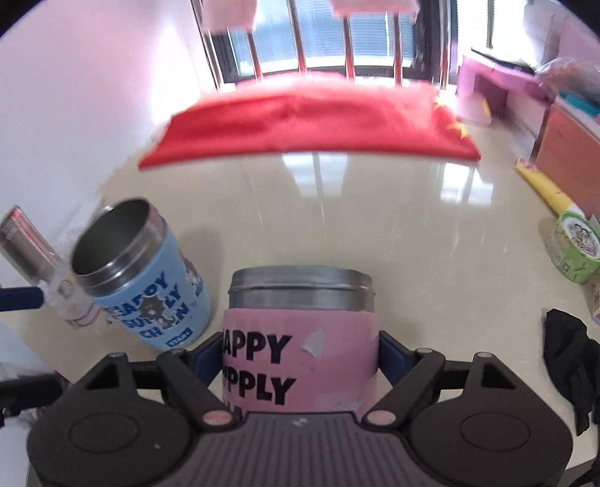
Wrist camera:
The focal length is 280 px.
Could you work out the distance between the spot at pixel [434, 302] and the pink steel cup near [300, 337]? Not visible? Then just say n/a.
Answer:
17 cm.
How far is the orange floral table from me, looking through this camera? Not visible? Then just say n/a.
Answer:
n/a
